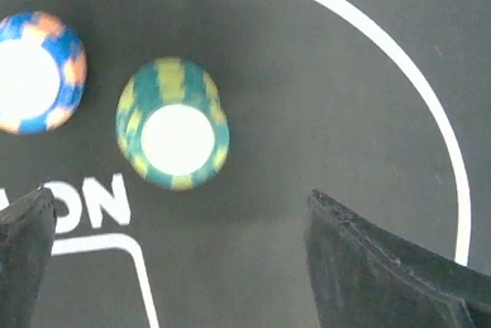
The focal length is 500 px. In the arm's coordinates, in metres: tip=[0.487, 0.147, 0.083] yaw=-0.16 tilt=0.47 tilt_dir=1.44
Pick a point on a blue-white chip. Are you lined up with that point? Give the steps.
Blue-white chip: at (24, 71)
Where the gripper would land: (179, 142)
Offset right in the image ≈ -0.056 m
Offset up in the image ≈ 0.028 m
Image right, in the arm's axes = (cos(yaw), sin(yaw)) = (cos(-0.16), sin(-0.16)) = (0.987, -0.159)
Image up, in the arm's axes = (-sin(yaw), cos(yaw)) = (0.159, 0.987)
Move = offset right × image right + offset up × image up = -0.056 × (0.987, -0.159) + 0.028 × (0.159, 0.987) = (-0.051, 0.037) m
Target = tip + move = (0.487, 0.147) + (-0.051, 0.037) = (0.436, 0.184) m
Distance to move = √((-0.051)² + 0.037²) = 0.063 m
Lined up (within 0.02 m)? 0.063 ≥ 0.02, so no
